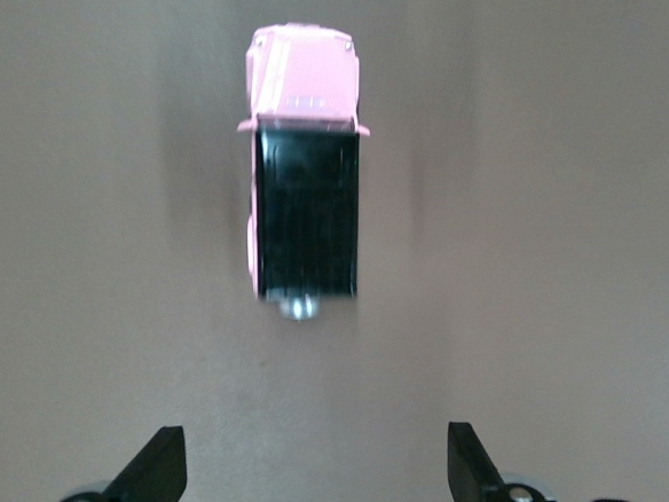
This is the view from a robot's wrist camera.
[INFO] Euclidean distance to the jeep seen at (304, 204) from fingertips (centimeters): 9
